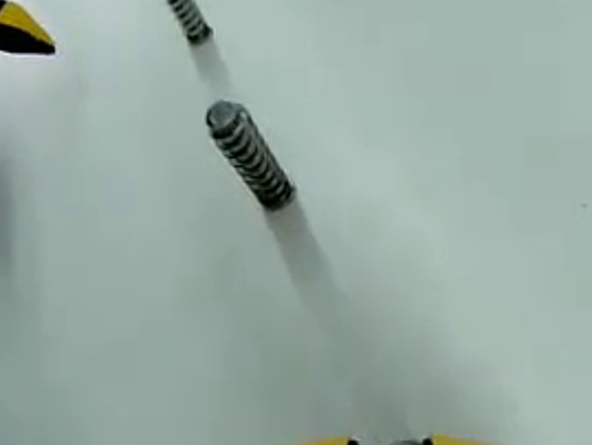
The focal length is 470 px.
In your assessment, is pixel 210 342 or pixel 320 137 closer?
pixel 210 342

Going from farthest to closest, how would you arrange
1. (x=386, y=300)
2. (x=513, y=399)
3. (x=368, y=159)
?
(x=368, y=159)
(x=386, y=300)
(x=513, y=399)

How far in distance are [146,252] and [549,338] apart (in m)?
0.17

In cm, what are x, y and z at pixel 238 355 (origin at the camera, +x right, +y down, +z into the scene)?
(-2.4, 5.1, 17.5)

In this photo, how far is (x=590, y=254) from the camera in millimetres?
146

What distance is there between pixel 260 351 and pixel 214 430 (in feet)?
0.12

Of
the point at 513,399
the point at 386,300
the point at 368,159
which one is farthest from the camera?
the point at 368,159

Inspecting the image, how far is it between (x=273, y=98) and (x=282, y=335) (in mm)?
116

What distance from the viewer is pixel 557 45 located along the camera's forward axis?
18.8cm

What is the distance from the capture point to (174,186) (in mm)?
221

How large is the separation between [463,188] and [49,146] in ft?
0.84

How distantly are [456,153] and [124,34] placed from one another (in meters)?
0.25

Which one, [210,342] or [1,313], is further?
[1,313]

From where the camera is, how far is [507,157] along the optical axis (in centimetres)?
17.3

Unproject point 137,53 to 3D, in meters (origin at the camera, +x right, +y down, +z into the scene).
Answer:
(-0.110, -0.110, 0.283)

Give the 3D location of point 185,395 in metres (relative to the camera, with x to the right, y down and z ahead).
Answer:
(-0.047, 0.069, 0.175)

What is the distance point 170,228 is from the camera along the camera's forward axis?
0.21 metres

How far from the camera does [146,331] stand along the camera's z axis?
193 millimetres

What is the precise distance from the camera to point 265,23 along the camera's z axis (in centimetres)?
25.4

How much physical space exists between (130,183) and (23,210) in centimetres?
9.3

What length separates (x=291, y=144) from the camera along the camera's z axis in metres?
0.21

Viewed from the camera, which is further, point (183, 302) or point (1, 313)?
point (1, 313)

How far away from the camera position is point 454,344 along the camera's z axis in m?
0.15
